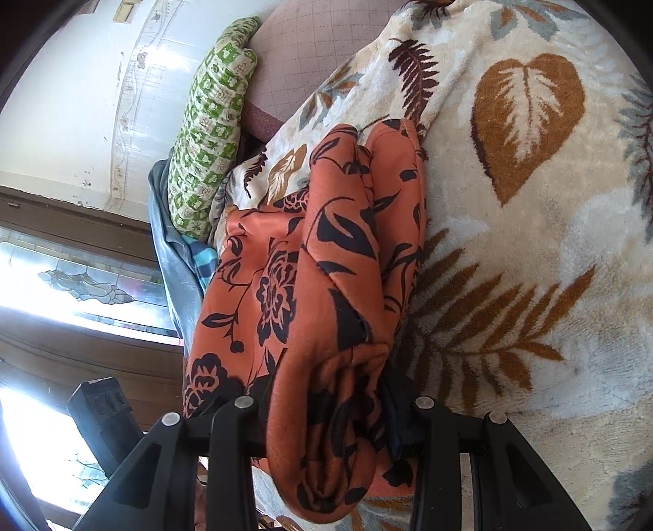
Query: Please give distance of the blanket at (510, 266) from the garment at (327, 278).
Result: 0.109 metres
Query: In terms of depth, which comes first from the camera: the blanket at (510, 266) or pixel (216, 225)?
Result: the blanket at (510, 266)
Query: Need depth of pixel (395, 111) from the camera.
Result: 0.215 metres
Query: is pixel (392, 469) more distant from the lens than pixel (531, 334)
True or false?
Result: false
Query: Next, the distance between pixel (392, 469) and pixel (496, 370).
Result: 0.078 metres
